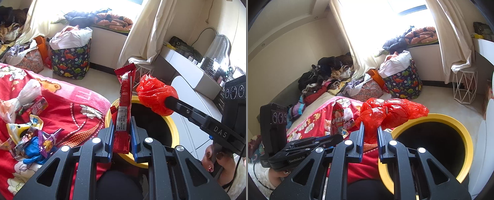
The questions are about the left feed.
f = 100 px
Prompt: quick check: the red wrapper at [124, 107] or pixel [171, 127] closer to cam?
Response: the red wrapper at [124, 107]

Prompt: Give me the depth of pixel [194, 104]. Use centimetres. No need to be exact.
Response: 52 cm

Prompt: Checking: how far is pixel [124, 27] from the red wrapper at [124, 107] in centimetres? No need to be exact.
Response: 139 cm

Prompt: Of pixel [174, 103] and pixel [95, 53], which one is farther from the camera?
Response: pixel [95, 53]

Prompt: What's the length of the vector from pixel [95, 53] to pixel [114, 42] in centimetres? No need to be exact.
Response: 31 cm

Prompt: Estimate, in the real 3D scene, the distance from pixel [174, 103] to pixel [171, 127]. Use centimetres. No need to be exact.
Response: 27 cm

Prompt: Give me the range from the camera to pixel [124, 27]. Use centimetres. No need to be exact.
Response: 110 cm

